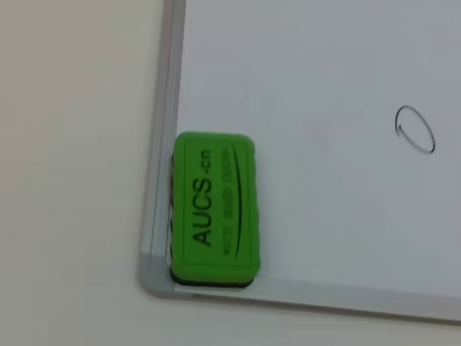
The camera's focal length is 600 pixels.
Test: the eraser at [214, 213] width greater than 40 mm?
yes
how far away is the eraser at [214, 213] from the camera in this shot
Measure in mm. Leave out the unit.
403
